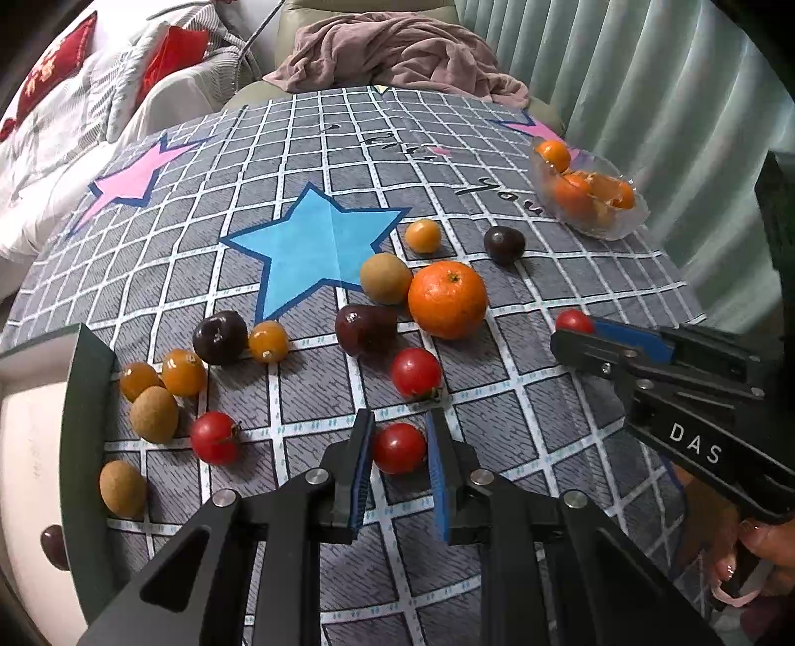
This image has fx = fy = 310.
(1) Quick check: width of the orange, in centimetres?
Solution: 3.7 cm
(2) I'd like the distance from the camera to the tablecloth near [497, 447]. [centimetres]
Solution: 13.1 cm
